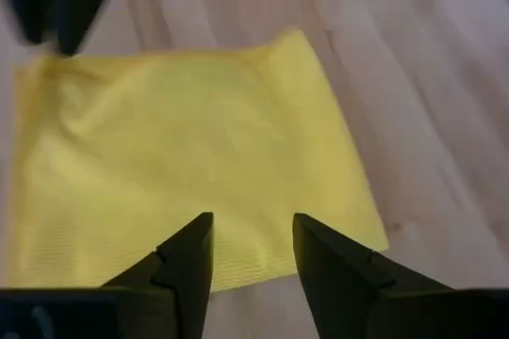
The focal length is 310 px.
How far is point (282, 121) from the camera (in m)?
0.204
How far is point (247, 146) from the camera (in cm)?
19.6
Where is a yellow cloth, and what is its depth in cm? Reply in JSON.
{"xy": [168, 136], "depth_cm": 19.5}
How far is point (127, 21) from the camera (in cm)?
22.9
